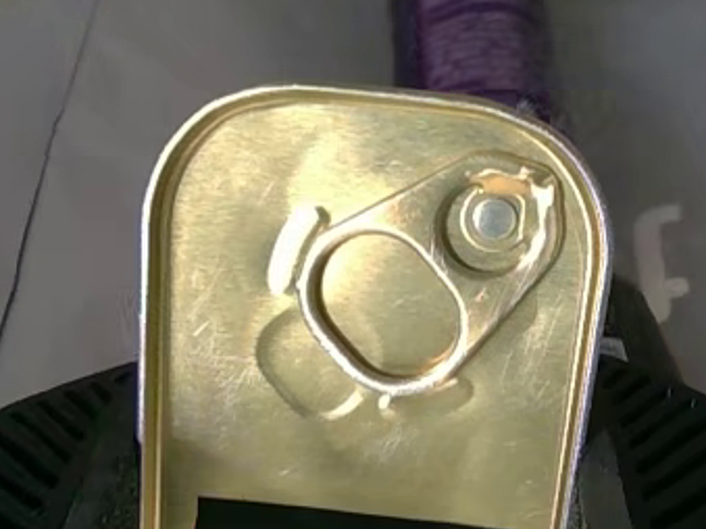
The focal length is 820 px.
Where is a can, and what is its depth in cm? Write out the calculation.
Location: (377, 261)
Endpoints: (142, 448), (575, 461)
Size in the image = sqrt((575 - 142)^2 + (461 - 448)^2) = 433 px
Physical size: about 5.2 cm
Distance from the camera = focal length * physical size / size in the image = 820 * 5.2 / 433 = 9.8 cm
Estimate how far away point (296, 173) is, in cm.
9.5
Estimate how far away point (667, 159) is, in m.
0.284
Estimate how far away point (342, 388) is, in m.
0.098
